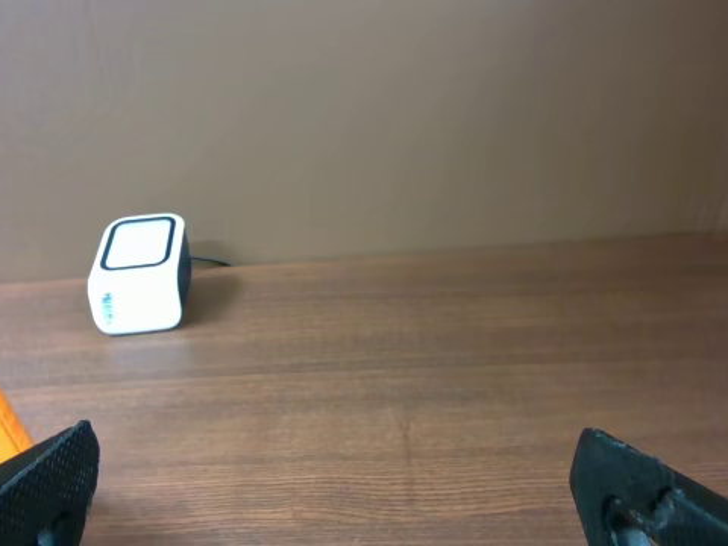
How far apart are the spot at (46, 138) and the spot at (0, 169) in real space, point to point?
0.07 m
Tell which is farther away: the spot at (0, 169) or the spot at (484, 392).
the spot at (0, 169)
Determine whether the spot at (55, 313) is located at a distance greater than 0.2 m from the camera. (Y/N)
Y
